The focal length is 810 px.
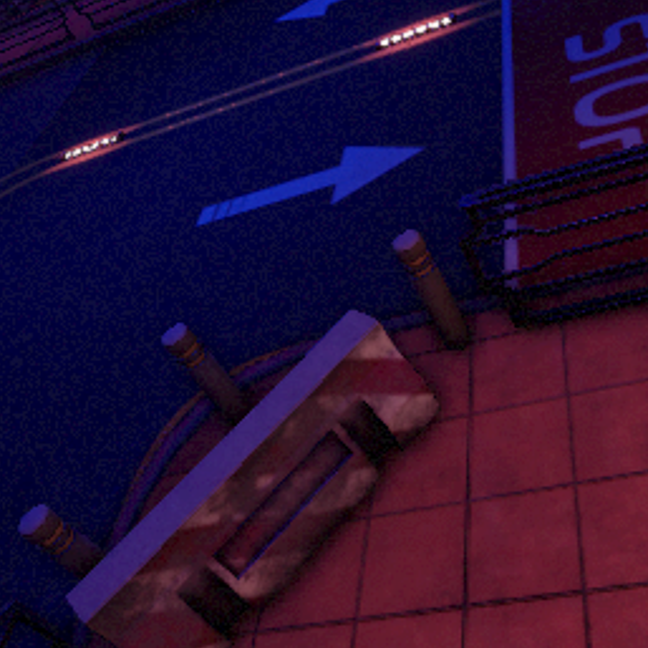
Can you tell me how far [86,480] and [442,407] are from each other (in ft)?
11.3

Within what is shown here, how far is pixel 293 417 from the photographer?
17.1 feet

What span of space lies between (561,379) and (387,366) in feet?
3.97

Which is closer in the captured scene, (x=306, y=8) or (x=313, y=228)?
(x=313, y=228)

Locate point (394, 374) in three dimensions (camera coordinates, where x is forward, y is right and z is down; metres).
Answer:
(5.53, 0.52, 0.34)

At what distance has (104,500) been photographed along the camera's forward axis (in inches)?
282

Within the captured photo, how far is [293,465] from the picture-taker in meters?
5.28

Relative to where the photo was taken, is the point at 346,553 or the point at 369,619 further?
the point at 346,553

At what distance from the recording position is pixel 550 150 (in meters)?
7.70

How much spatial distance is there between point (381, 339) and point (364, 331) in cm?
15

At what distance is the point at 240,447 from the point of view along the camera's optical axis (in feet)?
16.9

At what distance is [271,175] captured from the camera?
1000 centimetres

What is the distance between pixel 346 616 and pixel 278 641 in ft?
1.53

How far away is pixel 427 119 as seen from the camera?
9223 mm

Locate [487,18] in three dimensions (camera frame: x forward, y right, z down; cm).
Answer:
(1037, 221, -405)

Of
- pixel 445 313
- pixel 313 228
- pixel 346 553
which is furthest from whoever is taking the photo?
pixel 313 228

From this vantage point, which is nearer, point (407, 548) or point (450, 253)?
point (407, 548)

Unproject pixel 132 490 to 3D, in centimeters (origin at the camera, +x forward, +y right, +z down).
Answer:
(679, -148, 133)

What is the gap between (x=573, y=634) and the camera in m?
4.24

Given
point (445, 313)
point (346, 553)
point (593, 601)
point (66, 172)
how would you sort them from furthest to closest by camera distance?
point (66, 172) > point (445, 313) > point (346, 553) > point (593, 601)

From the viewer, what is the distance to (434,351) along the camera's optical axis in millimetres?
6231

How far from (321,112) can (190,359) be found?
218 inches

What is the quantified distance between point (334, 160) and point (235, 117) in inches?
110
